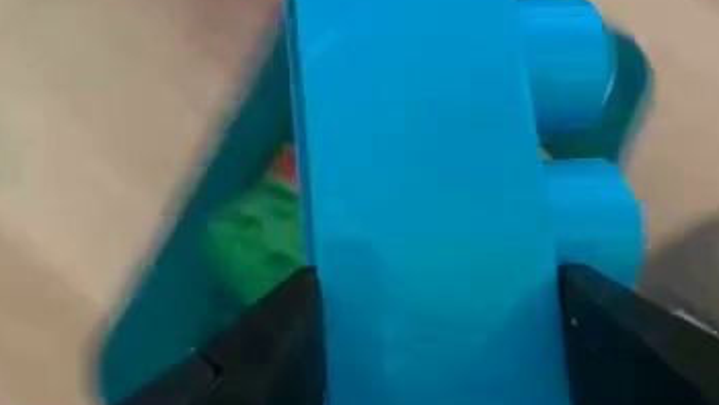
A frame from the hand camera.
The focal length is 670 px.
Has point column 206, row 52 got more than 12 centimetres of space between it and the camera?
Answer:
yes
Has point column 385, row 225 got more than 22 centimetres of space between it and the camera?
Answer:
no
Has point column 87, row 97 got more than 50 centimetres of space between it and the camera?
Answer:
no
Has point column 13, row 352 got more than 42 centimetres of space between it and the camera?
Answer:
no
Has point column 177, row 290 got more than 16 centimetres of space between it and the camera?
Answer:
yes
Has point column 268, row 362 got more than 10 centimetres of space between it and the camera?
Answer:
no
